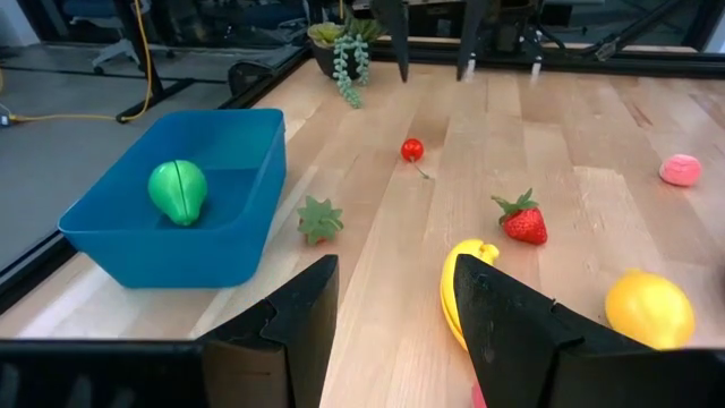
[request] Would the green pepper at (177,188) have to shift left in the image to move horizontally toward the leafy green sprig?
[reply] no
[request] To set a block down between the leafy green sprig and the green pepper at (177,188) in the image, which side of the green pepper at (177,188) should it go on, right or left?
[reply] right
[request] Is it correct to say that the green pepper at (177,188) sits farther from the camera than the leafy green sprig?
[reply] no
